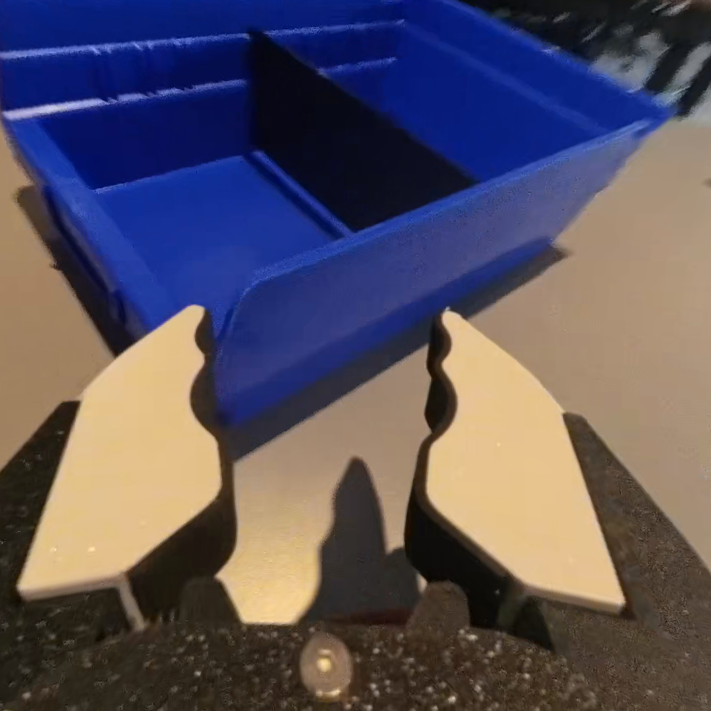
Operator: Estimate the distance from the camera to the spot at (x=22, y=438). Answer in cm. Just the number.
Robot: 17.9
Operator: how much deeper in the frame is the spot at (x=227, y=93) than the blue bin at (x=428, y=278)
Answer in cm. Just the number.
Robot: 8.1
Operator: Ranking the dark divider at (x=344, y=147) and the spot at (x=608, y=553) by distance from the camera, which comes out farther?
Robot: dark divider at (x=344, y=147)
